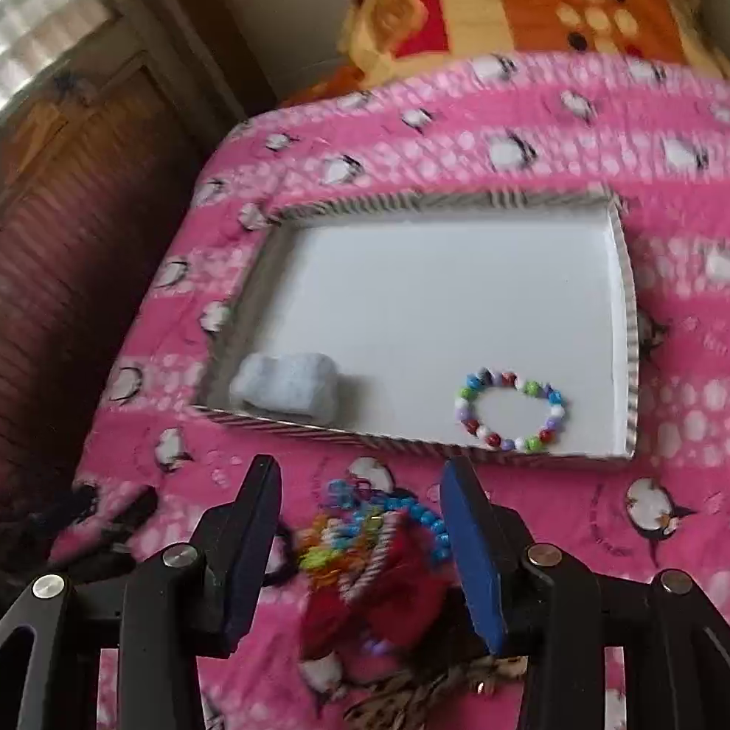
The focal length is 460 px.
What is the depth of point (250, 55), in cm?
76.7
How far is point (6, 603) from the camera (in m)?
0.128
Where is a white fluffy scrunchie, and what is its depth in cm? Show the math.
Position in the image: (285, 382)
Edges: (281, 416), (291, 355)
Size in the image = √((291 − 281)² + (416 − 355)²) = 62 px
Physical size ≈ 4.8 cm
Depth = focal length × physical size / size in the image = 460 × 4.8 / 62 = 35.6 cm
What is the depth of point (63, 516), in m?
0.241
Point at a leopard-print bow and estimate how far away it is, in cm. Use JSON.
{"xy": [408, 709], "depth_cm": 19.5}
